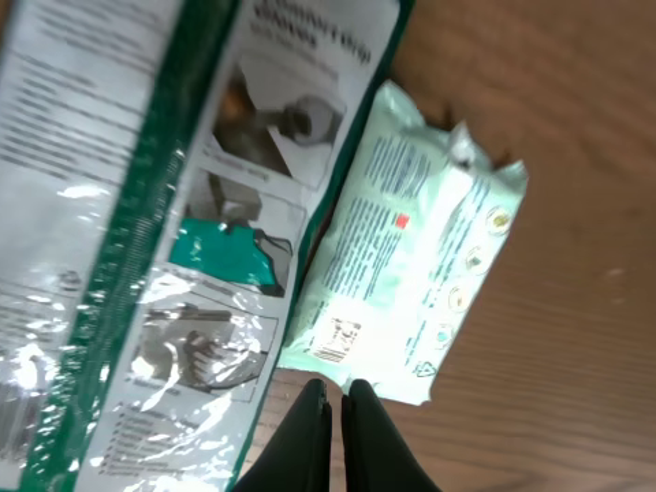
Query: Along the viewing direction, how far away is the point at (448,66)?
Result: Somewhere near 206 millimetres.
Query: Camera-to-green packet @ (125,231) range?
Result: It's about 170 millimetres away.
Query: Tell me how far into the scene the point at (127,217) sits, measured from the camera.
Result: 169 millimetres, roughly.
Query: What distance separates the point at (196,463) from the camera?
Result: About 194 millimetres.
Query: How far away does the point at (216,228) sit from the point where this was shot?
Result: Roughly 175 millimetres.
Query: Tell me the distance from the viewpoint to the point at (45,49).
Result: Estimated at 157 millimetres.
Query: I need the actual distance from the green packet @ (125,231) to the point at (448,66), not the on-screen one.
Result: 160 millimetres
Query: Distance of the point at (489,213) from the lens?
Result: About 194 millimetres.
